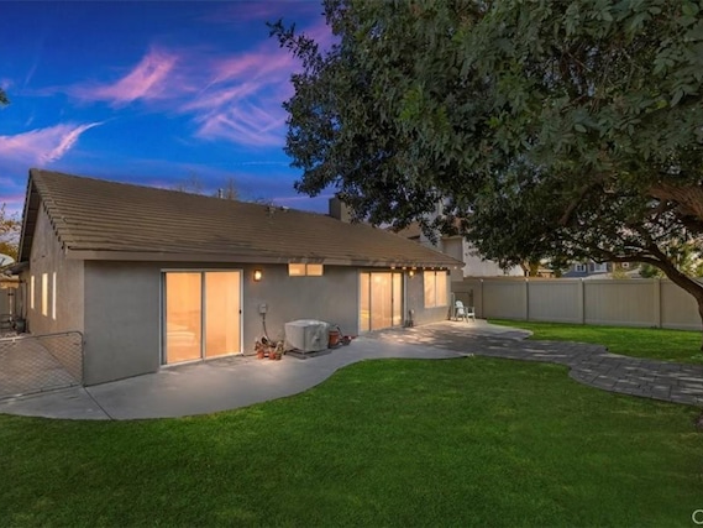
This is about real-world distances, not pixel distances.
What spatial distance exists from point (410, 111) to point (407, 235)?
808 inches

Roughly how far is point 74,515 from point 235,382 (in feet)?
13.5

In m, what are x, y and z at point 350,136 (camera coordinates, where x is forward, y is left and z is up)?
(4.80, 0.01, 1.50)

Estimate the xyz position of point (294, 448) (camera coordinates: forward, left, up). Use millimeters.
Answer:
(4460, 616, -2009)

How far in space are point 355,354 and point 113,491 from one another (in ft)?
22.1

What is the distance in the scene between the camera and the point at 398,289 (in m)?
14.8

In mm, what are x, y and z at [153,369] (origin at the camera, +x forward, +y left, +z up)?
(8163, 3896, -2073)

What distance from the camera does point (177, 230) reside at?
9.56m

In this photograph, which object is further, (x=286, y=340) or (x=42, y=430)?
(x=286, y=340)

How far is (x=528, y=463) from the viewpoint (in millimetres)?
4019

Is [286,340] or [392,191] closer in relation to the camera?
[392,191]

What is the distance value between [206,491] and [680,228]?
12.7 m

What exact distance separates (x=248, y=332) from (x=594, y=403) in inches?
287

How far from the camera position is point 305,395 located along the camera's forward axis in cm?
660

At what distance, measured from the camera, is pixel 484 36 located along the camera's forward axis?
3400 mm

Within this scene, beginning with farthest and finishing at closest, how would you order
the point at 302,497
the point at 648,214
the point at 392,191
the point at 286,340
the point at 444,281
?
the point at 444,281 → the point at 286,340 → the point at 648,214 → the point at 392,191 → the point at 302,497

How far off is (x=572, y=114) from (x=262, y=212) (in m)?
11.6

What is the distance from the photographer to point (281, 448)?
4473mm

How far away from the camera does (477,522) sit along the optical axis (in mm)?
3078

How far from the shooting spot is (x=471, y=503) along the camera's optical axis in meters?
3.33

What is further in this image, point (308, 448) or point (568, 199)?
point (568, 199)

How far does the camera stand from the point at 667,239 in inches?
444

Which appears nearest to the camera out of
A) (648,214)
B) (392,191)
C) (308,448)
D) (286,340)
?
(308,448)
